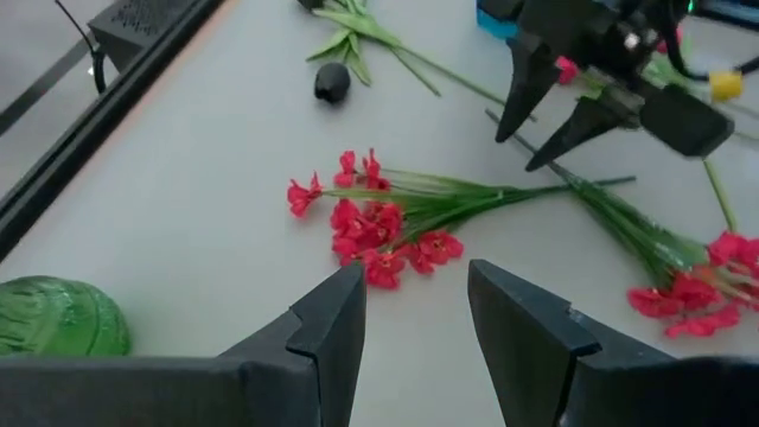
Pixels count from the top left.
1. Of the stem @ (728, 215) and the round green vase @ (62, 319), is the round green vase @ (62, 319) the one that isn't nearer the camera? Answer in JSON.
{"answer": "no"}
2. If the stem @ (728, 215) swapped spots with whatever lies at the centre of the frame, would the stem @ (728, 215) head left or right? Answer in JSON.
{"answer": "left"}
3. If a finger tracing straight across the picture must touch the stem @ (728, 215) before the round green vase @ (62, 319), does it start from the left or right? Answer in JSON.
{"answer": "right"}
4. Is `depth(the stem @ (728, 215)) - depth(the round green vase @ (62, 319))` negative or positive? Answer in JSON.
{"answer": "positive"}
